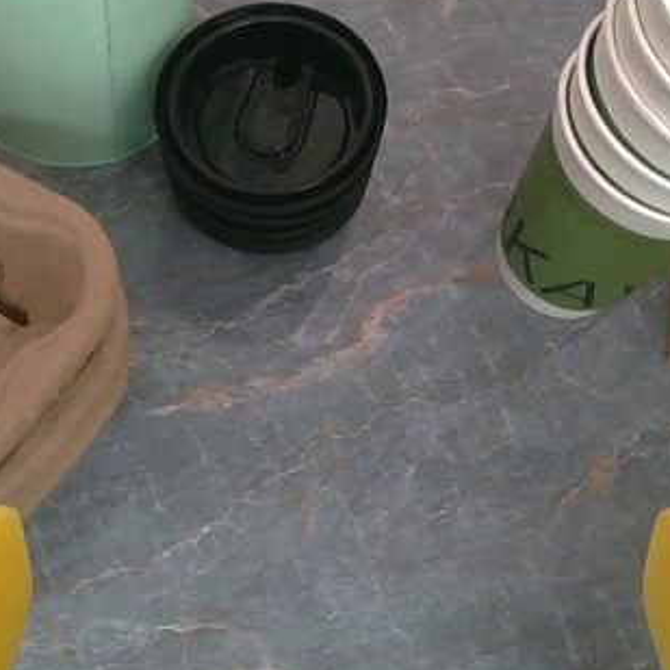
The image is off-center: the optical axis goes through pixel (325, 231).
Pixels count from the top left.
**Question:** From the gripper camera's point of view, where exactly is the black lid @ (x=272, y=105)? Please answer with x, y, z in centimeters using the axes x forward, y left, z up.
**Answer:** [35.3, 2.2, 5.2]

